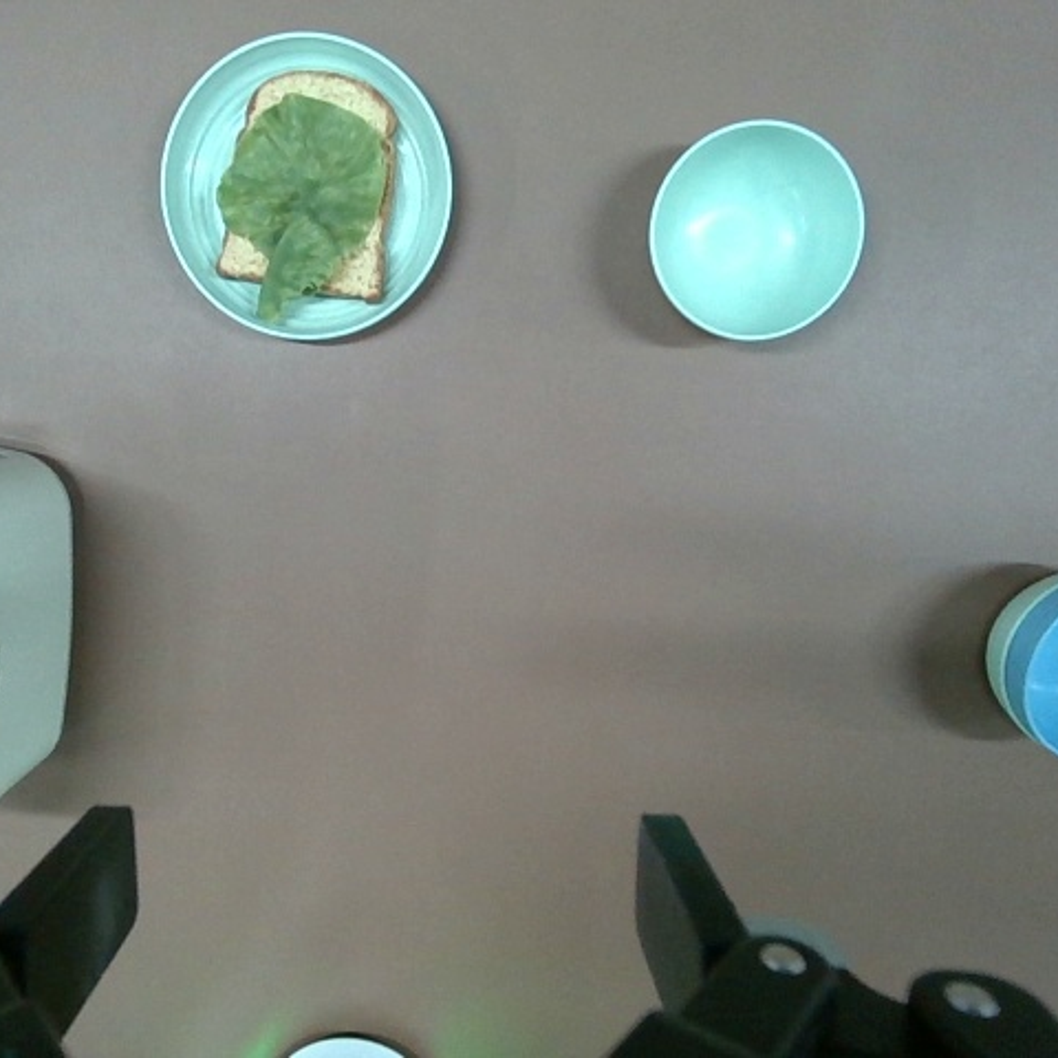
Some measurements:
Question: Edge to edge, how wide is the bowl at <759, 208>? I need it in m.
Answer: about 0.135 meters

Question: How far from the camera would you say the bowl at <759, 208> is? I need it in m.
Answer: about 0.576 meters

